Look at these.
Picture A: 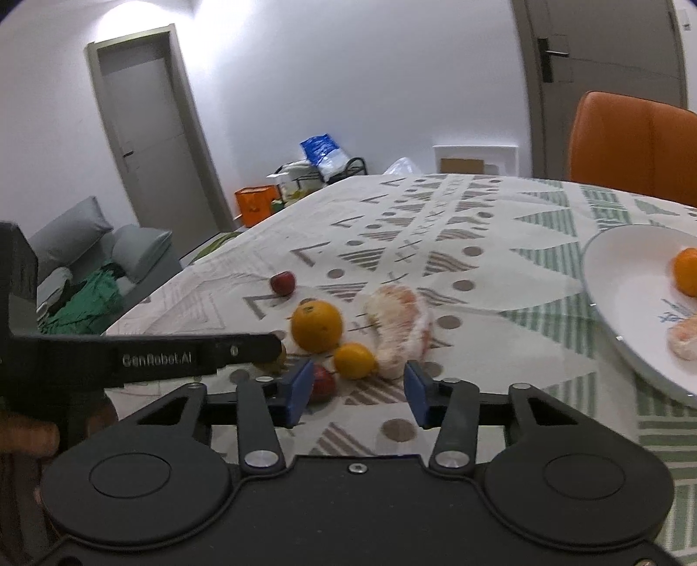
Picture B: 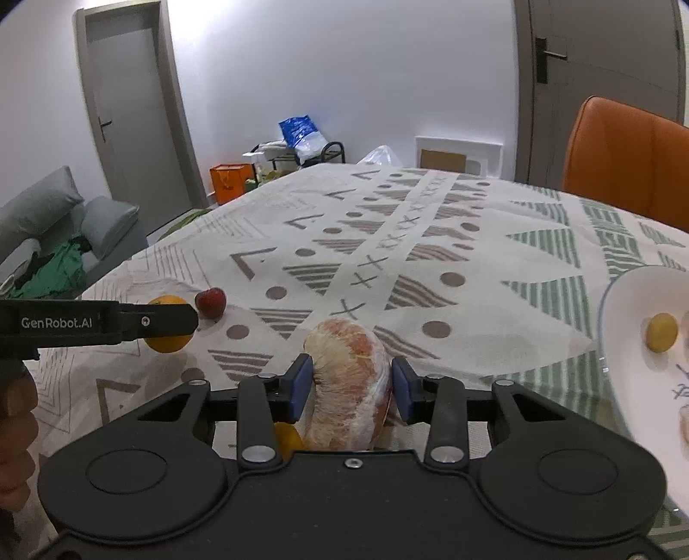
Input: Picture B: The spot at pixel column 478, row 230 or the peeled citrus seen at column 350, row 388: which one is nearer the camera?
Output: The peeled citrus seen at column 350, row 388.
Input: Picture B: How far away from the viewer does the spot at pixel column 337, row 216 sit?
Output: 34.7 cm.
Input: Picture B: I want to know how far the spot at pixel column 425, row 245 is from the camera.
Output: 26.9 cm.
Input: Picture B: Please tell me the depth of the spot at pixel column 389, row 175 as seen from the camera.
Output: 44.7 cm.
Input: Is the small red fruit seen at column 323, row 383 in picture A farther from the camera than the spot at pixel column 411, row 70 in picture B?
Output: No.
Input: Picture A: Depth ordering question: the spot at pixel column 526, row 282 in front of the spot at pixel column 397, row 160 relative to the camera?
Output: Yes.
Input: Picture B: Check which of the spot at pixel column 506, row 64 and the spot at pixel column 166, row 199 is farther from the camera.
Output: The spot at pixel column 166, row 199.
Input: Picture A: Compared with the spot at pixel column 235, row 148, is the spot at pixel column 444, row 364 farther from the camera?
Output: No.
